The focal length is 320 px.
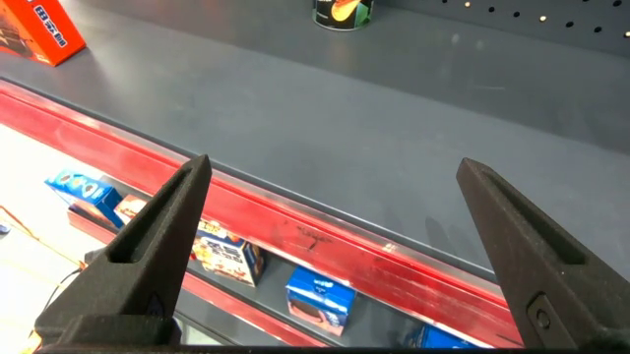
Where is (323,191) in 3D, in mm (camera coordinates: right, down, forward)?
(6, 9, 196)

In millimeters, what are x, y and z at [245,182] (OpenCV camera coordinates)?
(-42, 4, 203)

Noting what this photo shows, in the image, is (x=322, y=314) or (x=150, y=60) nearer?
(x=150, y=60)

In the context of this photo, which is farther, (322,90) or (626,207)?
(322,90)

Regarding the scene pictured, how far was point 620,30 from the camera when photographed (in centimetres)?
30.6

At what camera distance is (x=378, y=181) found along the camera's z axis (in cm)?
19.9

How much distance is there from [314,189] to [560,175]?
15.2cm

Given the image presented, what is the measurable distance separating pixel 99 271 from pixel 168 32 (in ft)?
1.000

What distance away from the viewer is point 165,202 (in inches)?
3.75

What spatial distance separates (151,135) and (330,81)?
140 millimetres

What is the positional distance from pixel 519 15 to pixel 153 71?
363mm

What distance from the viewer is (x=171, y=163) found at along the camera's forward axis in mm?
221

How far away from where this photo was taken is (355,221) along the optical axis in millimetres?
183

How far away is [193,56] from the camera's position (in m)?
0.285

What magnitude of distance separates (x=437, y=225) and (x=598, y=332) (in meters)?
0.122

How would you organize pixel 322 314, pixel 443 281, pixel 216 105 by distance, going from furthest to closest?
pixel 322 314 > pixel 216 105 > pixel 443 281

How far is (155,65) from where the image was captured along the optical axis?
279 mm

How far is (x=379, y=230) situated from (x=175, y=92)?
0.190 metres

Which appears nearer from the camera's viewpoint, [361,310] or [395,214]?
[395,214]

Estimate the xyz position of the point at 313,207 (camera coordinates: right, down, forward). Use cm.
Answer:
(0.0, 1.9, 19.0)

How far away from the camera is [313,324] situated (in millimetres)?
484

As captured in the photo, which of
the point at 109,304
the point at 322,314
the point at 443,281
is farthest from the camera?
the point at 322,314

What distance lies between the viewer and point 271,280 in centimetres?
52.5
